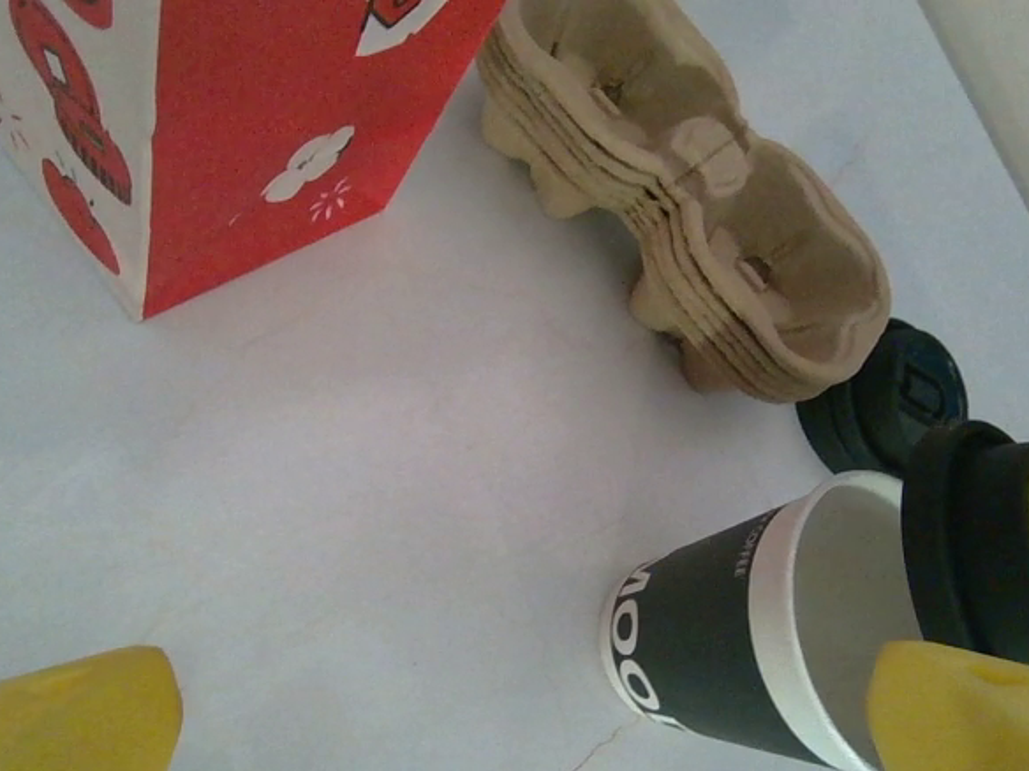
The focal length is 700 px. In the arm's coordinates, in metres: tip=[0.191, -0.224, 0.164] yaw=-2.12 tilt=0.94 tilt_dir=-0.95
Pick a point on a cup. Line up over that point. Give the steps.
Cup: pixel (746, 638)
Spot straight below the gripper: (296, 695)
Offset right in the image ≈ 0.101 m
Offset up in the image ≈ 0.014 m
Image right, in the arm's axes = (cos(yaw), sin(yaw)) = (cos(-2.12), sin(-2.12)) = (-0.522, -0.853)
Image up, in the arm's axes = (-sin(yaw), cos(yaw)) = (0.853, -0.522)
Move = offset right · image right + offset up · image up = 0.101 · (-0.522, -0.853) + 0.014 · (0.853, -0.522) = (-0.041, -0.093) m
Goal = tip + move = (0.191, -0.224) + (-0.041, -0.093) = (0.150, -0.317) m
Distance to move = √((-0.041)² + (-0.093)²) = 0.102 m
Lined up already (within 0.02 m)? 0.102 ≥ 0.02, so no
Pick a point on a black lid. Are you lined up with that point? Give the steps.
Black lid: pixel (867, 423)
Spot straight below the gripper: (296, 695)
Offset right in the image ≈ 0.253 m
Offset up in the image ≈ 0.125 m
Image right, in the arm's axes = (cos(yaw), sin(yaw)) = (cos(-2.12), sin(-2.12)) = (-0.522, -0.853)
Image up, in the arm's axes = (-sin(yaw), cos(yaw)) = (0.853, -0.522)
Move = offset right · image right + offset up · image up = 0.253 · (-0.522, -0.853) + 0.125 · (0.853, -0.522) = (-0.025, -0.281) m
Goal = tip + move = (0.191, -0.224) + (-0.025, -0.281) = (0.166, -0.505) m
Distance to move = √((-0.025)² + (-0.281)²) = 0.282 m
Lined up (within 0.02 m)? 0.282 ≥ 0.02, so no
